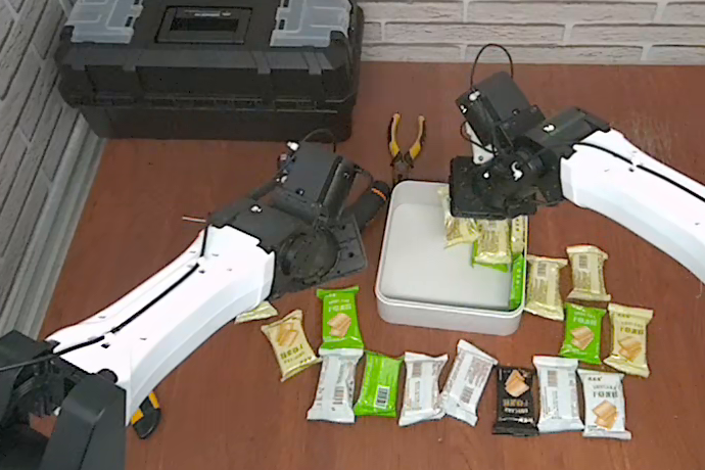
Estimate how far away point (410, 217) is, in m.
1.047
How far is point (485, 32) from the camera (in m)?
1.220
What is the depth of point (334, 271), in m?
0.792
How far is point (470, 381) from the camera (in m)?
0.885
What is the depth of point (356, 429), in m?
0.863
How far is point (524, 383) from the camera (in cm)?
88.3
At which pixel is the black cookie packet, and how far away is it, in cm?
(516, 389), 87.5 cm
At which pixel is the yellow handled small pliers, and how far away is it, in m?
(401, 168), 1.092 m
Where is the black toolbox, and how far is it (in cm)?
(243, 58), 100.7 cm
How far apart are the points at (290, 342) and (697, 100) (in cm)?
74.1
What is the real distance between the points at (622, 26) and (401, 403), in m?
0.702
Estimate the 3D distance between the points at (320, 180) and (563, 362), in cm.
42.1
